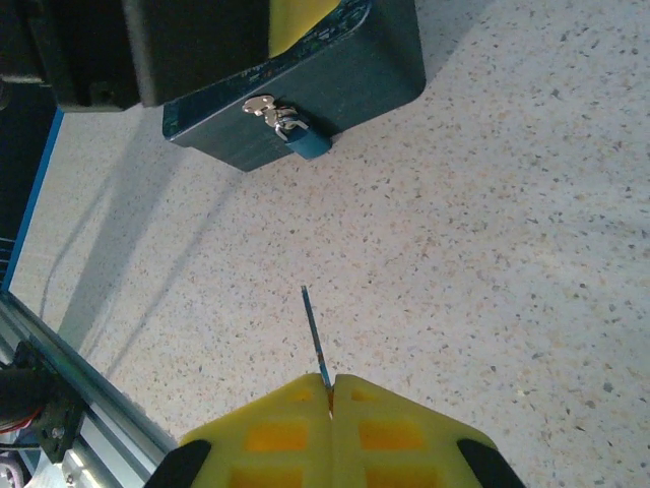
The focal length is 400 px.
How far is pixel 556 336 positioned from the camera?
183mm

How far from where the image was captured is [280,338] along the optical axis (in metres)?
0.28

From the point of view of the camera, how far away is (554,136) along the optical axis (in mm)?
201

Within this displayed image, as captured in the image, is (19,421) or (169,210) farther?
(19,421)

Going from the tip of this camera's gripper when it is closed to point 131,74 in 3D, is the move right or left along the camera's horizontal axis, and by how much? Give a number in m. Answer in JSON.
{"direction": "left", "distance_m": 0.054}

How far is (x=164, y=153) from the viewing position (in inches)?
16.77

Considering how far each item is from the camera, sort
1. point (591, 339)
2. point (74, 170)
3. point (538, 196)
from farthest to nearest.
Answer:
point (74, 170) > point (538, 196) > point (591, 339)

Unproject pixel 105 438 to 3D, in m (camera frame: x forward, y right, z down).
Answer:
(0.385, -0.217, 0.186)

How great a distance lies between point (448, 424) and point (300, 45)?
206mm

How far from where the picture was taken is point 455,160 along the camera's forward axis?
0.23 metres

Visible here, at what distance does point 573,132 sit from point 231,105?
190 millimetres

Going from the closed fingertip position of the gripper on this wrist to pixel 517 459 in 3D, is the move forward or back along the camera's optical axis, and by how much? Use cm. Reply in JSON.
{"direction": "forward", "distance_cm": 8.9}

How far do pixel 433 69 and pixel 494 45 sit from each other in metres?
0.04

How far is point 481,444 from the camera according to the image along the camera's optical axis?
6.1 centimetres

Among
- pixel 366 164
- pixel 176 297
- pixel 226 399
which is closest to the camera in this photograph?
pixel 366 164

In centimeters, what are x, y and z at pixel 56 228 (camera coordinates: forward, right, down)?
(56.5, -38.7, -2.9)

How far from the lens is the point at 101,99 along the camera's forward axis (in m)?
0.10

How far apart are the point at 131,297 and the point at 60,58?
354mm

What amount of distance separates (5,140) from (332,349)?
718 millimetres

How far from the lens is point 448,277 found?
0.716 feet

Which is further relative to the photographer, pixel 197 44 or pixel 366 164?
pixel 366 164

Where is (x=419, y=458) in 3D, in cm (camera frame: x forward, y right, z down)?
(5.9, 1.4, 3.1)

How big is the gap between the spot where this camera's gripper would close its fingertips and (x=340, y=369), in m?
0.16

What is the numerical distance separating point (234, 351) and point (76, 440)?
0.842 ft

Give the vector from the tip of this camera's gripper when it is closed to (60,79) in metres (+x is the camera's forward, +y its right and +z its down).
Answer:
(0.004, -0.067, -0.076)

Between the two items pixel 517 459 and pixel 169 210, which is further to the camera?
pixel 169 210

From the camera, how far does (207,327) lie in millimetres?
328
